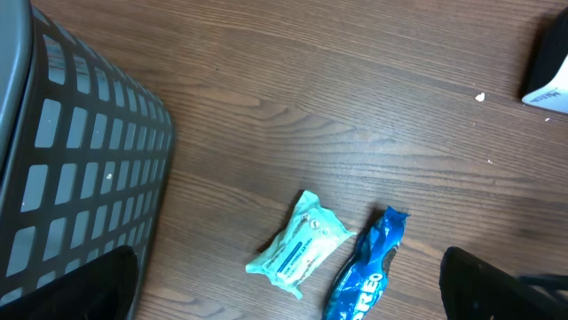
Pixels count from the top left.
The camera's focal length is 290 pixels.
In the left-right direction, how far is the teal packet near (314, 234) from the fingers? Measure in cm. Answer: 3.6 cm to the right.
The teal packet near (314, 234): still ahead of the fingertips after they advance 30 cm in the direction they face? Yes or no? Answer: No.
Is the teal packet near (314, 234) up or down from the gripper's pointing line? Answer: Down.
